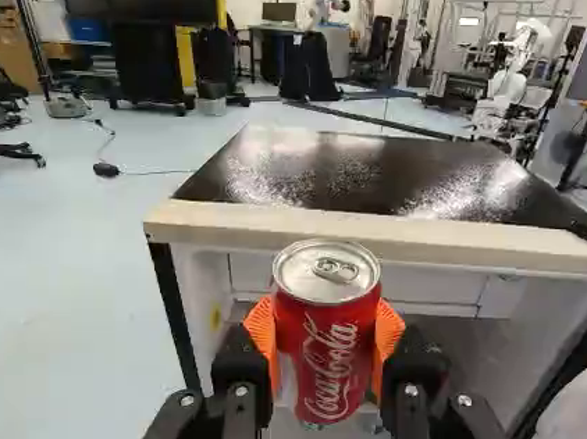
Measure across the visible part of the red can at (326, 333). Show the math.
Actual size ≈ 11.1 cm
Opposite edges: (326, 241), (326, 424)
Apparent size = 424 − 241 = 183 px
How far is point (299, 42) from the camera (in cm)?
533.0
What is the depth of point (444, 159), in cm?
53.2
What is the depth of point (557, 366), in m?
0.383
